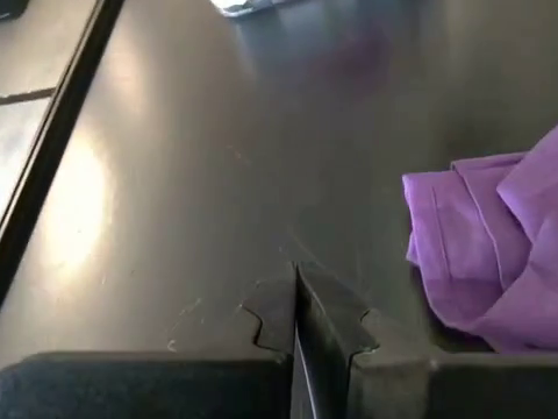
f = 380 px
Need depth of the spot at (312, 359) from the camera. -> 0.083 metres.
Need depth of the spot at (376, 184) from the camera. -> 0.278 metres.
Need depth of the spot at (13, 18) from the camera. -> 2.865 metres.
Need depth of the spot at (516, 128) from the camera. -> 0.259 metres.
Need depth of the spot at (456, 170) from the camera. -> 0.231 metres.
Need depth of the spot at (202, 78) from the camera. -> 0.394 metres.
